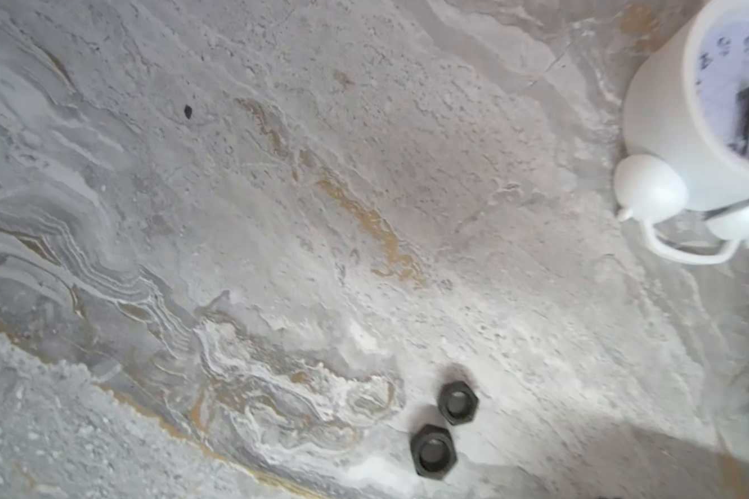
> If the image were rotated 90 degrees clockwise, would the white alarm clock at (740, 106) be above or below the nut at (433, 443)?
below
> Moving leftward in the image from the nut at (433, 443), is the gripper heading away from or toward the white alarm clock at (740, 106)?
away from
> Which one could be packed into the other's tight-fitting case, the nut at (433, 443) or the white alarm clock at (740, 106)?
the nut
